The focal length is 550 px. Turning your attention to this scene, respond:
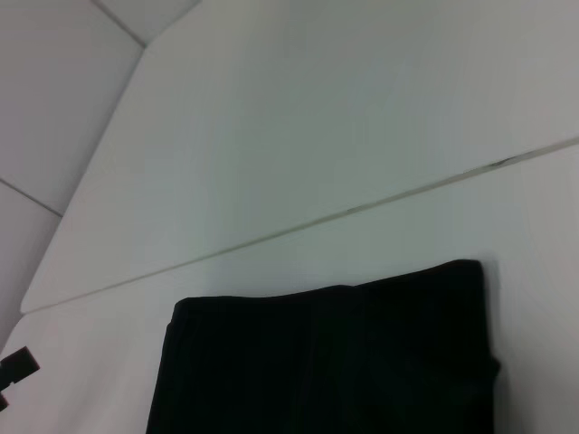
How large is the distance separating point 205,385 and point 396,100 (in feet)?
0.90

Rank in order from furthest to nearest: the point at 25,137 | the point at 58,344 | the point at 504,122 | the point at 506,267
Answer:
1. the point at 25,137
2. the point at 58,344
3. the point at 504,122
4. the point at 506,267

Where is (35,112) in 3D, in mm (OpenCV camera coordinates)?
(-433, -177, 925)

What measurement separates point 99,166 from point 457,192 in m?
0.71

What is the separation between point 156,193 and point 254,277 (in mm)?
288

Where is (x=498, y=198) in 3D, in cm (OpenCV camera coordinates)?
(12.5, -1.2, 33.9)

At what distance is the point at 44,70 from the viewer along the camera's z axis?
94.6 cm

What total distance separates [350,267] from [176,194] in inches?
12.79

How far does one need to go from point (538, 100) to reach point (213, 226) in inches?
12.71

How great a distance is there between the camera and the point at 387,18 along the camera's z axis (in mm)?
544

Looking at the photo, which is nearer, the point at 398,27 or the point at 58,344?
the point at 398,27

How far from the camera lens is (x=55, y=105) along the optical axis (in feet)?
3.13

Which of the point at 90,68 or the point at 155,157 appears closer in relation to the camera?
the point at 155,157

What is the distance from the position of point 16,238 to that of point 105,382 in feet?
1.46

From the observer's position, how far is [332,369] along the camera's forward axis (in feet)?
1.12

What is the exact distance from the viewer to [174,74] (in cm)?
91.6

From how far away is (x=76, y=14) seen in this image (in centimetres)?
100.4

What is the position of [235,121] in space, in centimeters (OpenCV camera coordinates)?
(-7.1, -11.5, 65.3)

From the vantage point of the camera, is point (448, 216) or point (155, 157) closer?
point (448, 216)

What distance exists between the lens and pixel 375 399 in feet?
1.02

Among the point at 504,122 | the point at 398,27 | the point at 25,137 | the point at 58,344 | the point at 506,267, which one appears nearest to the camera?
the point at 506,267

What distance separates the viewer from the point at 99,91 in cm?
102.2

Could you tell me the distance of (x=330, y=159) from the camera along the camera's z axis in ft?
1.58
